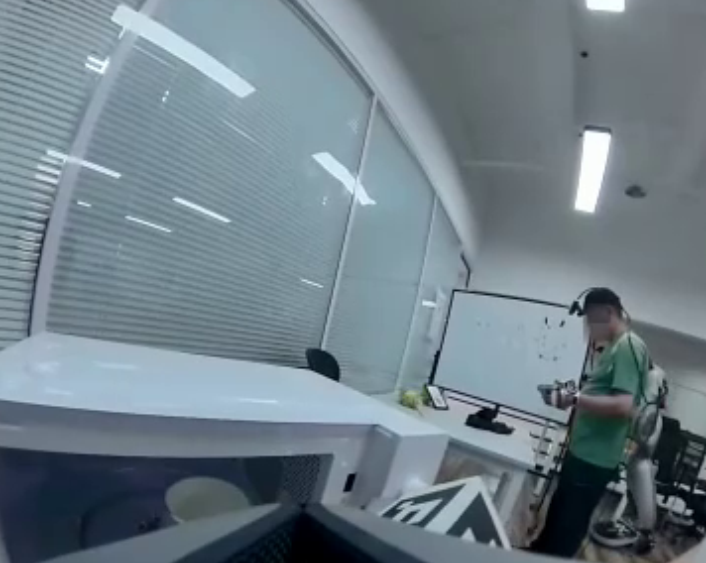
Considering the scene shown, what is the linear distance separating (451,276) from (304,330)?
7.585 ft

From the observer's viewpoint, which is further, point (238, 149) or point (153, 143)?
point (238, 149)

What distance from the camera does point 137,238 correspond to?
652 mm

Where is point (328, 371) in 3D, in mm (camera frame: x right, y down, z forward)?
(-90, 345, 1117)

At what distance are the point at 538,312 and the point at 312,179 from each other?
7.034 feet

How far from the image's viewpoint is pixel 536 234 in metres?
3.984

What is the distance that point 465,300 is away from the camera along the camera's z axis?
2739 mm

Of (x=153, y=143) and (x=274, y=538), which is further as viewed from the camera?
(x=153, y=143)

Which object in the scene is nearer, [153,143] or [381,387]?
[153,143]

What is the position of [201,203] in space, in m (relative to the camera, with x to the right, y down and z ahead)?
(-0.423, -0.244, 0.810)

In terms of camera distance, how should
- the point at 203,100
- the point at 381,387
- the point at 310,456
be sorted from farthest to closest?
the point at 381,387 → the point at 203,100 → the point at 310,456

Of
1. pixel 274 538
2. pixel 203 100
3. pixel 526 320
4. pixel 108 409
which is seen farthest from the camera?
pixel 526 320

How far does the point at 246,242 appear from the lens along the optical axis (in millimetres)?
962

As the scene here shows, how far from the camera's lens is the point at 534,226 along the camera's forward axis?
4.015 m

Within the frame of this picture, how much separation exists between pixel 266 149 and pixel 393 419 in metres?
0.992

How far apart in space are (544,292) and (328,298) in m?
3.564

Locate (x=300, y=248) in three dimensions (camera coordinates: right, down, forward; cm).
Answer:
(-20.3, -13.3, 119.2)

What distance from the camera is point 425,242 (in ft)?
7.915

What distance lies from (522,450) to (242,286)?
1.459m

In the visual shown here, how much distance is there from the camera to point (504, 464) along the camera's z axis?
3.569 feet

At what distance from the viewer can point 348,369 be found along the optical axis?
5.145 feet

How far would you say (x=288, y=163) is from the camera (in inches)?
43.70

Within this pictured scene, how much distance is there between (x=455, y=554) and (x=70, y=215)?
82.9cm
